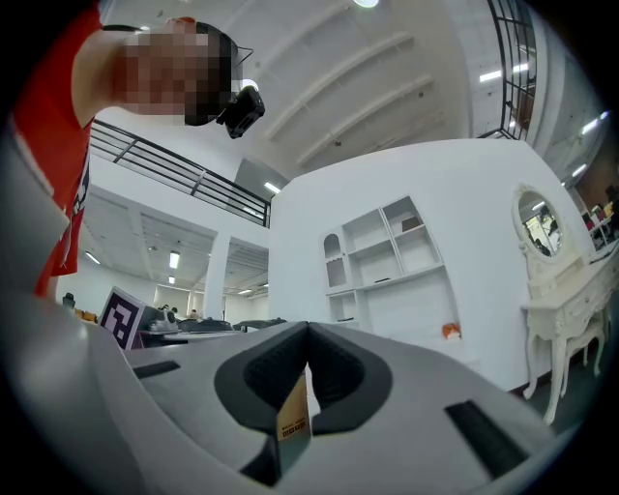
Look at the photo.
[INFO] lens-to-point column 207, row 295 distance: 5 ft.
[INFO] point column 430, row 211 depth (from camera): 3 ft.
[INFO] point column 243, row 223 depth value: 7 ft.
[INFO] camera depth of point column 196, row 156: 8 ft.
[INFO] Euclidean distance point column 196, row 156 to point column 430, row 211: 13 ft.
